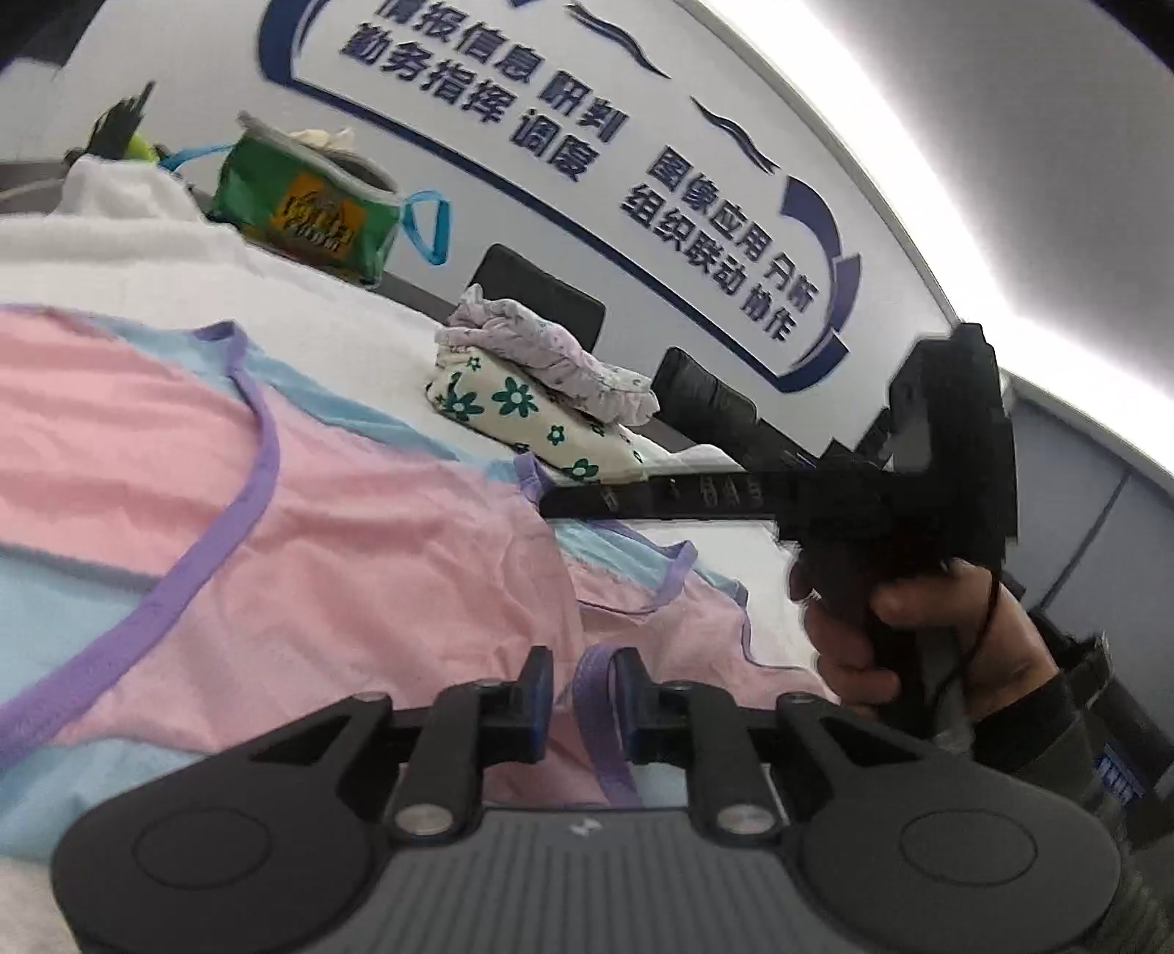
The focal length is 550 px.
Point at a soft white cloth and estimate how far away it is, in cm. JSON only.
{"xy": [617, 395], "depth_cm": 41.7}
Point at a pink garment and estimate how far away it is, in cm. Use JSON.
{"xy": [405, 574], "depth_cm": 19.8}
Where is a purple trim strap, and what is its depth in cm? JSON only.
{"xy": [132, 634], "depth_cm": 10.1}
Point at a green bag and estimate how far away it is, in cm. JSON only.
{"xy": [332, 210], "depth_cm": 55.4}
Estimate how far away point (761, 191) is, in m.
2.565
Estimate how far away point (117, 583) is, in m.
0.107
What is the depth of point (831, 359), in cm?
336.6
